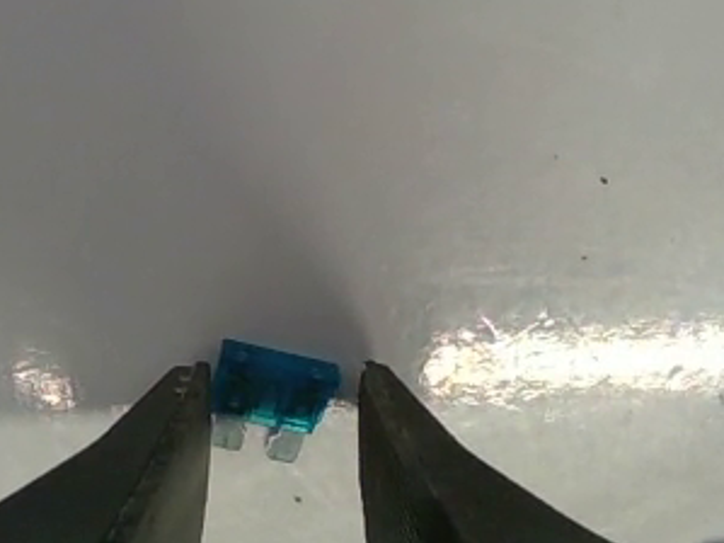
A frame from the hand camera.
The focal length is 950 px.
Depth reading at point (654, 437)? 163 millimetres
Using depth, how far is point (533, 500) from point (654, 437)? 77 millimetres
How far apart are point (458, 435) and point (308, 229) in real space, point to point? 44 millimetres
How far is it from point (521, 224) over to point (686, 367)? 38 millimetres
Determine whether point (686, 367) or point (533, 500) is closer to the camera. point (533, 500)
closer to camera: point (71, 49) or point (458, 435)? point (71, 49)
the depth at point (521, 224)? 145 millimetres
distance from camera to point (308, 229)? 143 millimetres
